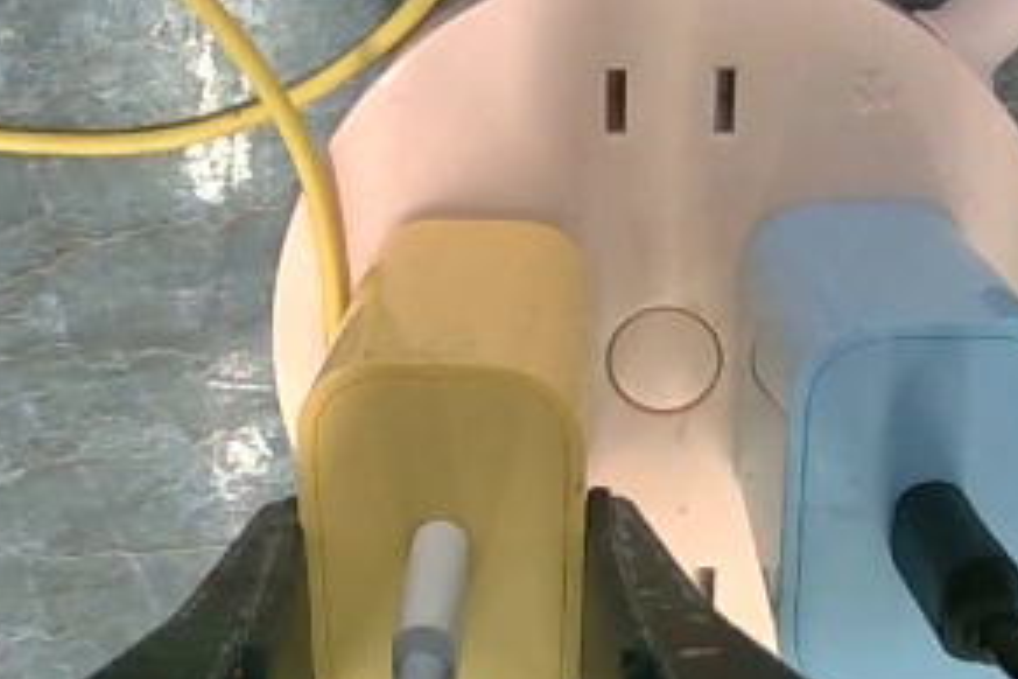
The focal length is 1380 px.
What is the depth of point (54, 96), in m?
0.196
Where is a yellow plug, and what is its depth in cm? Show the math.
Pixel: (442, 404)
Edges: (298, 475), (581, 480)
Apparent size = √((581 − 298)² + (480 − 475)²) = 283 px
Actual size ≈ 2.7 cm
Depth = focal length × actual size ÷ apparent size = 1380 × 2.7 ÷ 283 = 13.2 cm
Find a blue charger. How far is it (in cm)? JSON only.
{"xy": [893, 376], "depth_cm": 12.6}
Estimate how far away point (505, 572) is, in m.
0.131
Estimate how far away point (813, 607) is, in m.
0.135
